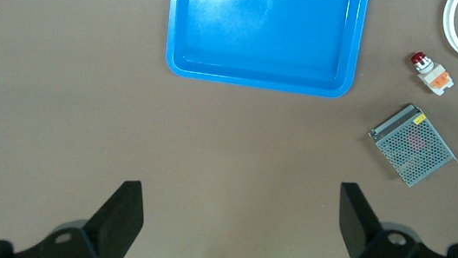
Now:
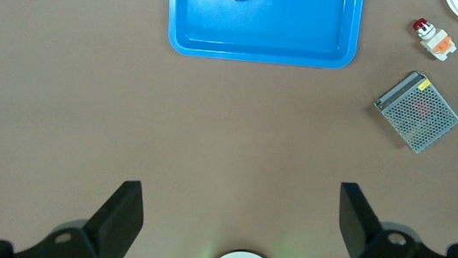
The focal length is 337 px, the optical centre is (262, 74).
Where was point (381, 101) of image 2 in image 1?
[375, 132]
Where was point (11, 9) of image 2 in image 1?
[11, 21]
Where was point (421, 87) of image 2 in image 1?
[416, 121]
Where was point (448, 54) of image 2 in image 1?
[445, 89]
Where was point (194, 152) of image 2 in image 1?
[186, 172]
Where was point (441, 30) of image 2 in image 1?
[439, 65]
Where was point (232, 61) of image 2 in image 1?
[229, 84]
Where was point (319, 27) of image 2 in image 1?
[317, 55]
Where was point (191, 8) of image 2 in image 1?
[190, 29]
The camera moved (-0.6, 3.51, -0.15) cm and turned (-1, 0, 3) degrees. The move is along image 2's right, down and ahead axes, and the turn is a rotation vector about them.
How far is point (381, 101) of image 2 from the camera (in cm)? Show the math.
Match in image 1: (375, 132)
Lens distortion: small
Without the rotation = (375, 132) rotated by (1, 0, -3) degrees = (377, 120)
Disparity in y = 120 − 101 = 19 px
Pixels from centre = 120 − 74 = 46 px
Depth = (focal length × move down − pixels from centre × move ahead) / disparity = (337 × 3.51 − 46 × (-0.15)) / 19 = (1182.87 − (-6.9)) / 19 = 1189.77 / 19 = 62.6 cm
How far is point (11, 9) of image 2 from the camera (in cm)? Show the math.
Match in image 1: (11, 21)
Lens distortion: small
Without the rotation = (11, 21) rotated by (1, 0, -3) degrees = (8, 28)
Disparity in y = 28 − 9 = 19 px
Pixels from centre = 28 − 74 = -46 px
Depth = (focal length × move down − pixels from centre × move ahead) / disparity = (337 × 3.51 − (-46) × (-0.15)) / 19 = (1182.87 − 6.9) / 19 = 1175.97 / 19 = 61.9 cm
